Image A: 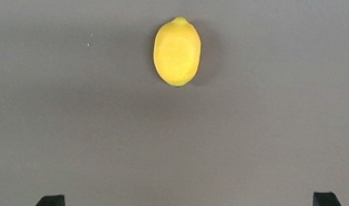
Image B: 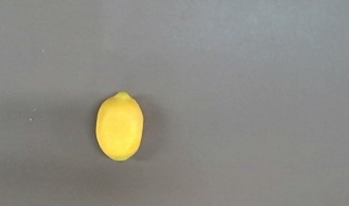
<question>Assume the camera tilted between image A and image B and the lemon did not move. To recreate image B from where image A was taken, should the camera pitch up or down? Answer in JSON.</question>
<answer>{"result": "up"}</answer>
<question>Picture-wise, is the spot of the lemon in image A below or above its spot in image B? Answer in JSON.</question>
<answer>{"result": "above"}</answer>
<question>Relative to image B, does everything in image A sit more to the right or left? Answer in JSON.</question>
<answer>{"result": "right"}</answer>
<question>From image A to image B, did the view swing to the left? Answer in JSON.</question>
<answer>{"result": "no"}</answer>
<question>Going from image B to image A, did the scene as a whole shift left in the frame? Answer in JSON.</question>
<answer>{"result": "no"}</answer>
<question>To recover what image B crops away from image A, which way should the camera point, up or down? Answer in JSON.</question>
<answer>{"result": "down"}</answer>
